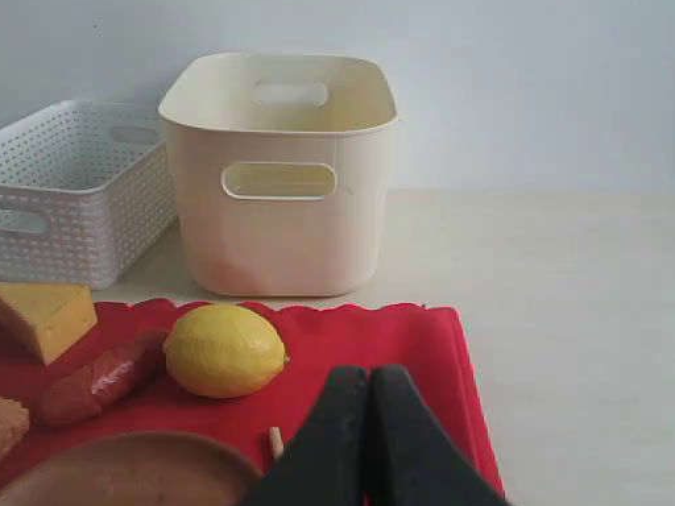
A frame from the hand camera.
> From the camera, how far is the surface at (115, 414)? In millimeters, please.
399 mm
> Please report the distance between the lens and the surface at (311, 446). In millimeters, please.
88 mm
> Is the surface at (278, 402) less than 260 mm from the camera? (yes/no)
no
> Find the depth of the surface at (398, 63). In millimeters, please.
651 mm
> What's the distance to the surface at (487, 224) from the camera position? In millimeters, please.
644 mm
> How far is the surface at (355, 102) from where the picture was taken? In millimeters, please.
642 mm
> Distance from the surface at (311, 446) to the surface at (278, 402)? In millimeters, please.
331 mm
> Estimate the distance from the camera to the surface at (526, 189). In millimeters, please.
720 mm
